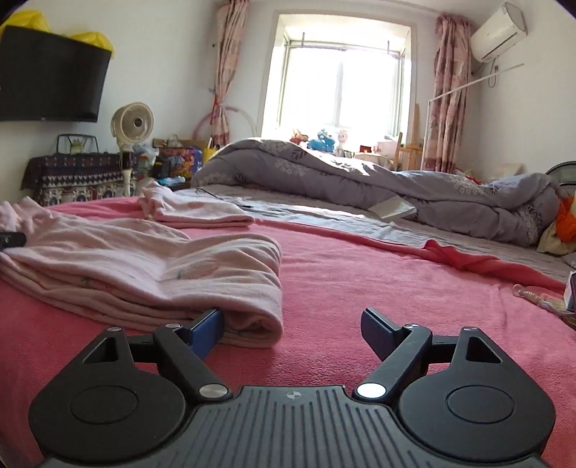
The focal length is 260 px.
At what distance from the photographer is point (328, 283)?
0.29 m

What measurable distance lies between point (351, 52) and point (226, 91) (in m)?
1.63

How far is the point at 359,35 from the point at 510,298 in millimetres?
3306

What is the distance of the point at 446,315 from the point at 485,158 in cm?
239.9

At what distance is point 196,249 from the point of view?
21.7 cm

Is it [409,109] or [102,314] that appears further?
[409,109]

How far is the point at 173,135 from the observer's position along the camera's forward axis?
222.4 cm

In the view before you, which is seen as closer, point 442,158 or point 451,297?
point 451,297

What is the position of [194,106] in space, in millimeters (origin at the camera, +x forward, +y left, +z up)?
(2393, 1030, 1477)

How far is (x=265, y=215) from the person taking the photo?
25.65 inches

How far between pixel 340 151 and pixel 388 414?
3206mm

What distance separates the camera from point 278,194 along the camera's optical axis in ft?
3.44

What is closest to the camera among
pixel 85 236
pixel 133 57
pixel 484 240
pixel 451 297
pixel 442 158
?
pixel 85 236

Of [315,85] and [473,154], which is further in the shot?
[315,85]

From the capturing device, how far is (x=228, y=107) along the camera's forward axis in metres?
2.41

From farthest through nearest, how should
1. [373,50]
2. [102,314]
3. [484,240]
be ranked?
[373,50] → [484,240] → [102,314]

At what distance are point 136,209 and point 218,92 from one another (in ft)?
7.66

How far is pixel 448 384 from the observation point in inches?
2.15

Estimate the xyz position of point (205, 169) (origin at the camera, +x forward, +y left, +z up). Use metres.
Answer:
(1.122, 0.394, 0.349)

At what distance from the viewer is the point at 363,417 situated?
1.93 inches

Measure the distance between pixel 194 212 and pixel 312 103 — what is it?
9.954 feet

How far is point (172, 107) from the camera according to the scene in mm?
2087

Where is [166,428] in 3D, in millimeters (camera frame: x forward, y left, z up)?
(42, 27, -38)
